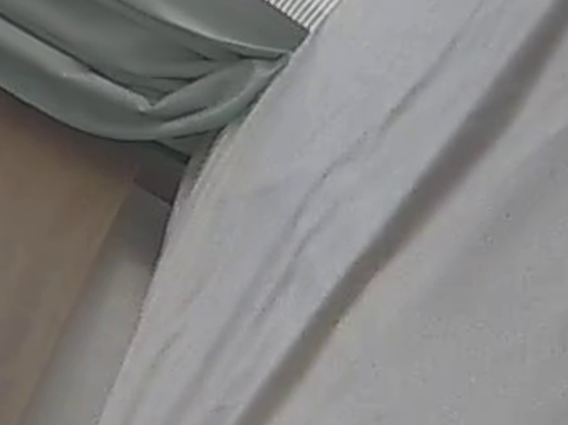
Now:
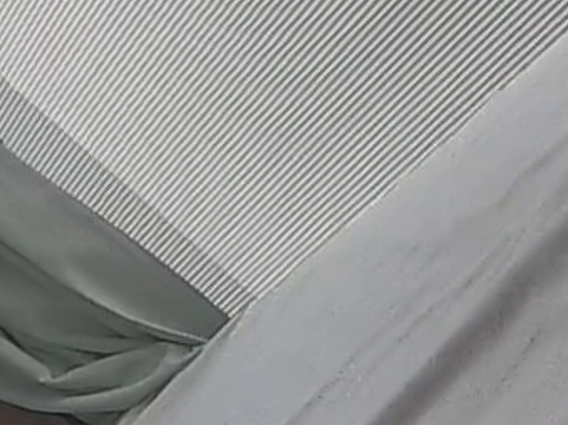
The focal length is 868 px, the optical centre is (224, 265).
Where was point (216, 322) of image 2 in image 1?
[297, 33]
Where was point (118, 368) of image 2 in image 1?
[209, 89]
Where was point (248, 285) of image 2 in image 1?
out of view
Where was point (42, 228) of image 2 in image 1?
out of view
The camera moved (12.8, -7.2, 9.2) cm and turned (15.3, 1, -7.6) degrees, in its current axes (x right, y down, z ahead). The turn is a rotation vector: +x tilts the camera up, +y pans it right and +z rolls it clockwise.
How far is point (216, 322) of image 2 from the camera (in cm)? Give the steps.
In image 1: (297, 33)
Lens distortion: small
Without the rotation = (297, 33) rotated by (-15.3, -1, 7.6) degrees = (294, 280)
Parallax in x = 294 - 216 = 78 px
Pixels from centre = 294 - 224 = 70 px
Depth = (focal length * move right - pixels from centre * move ahead) / parallax = (868 * 12.8 - 70 * 9.2) / 78 = (11110.4 - 644) / 78 = 10466.4 / 78 = 134.2 cm
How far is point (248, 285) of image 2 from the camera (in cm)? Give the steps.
In image 1: out of view, so can't triangulate
Depth ~ 134.5 cm
